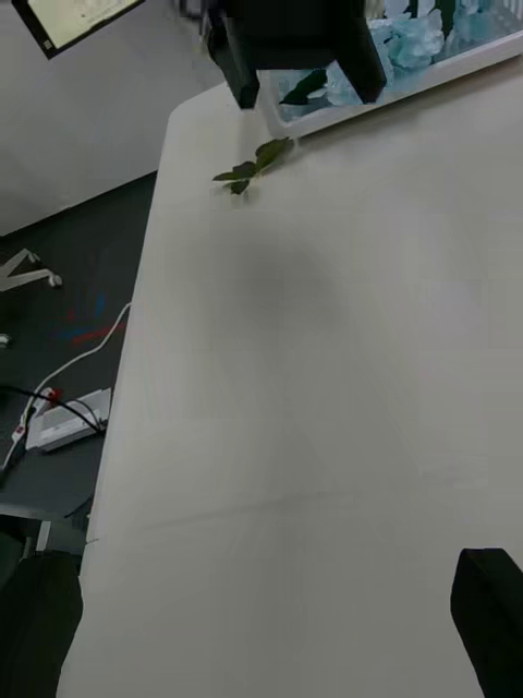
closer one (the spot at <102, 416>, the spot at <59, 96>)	the spot at <102, 416>
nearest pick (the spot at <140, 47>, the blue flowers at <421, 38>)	the blue flowers at <421, 38>
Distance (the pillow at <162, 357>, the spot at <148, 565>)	not in view
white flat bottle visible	NO
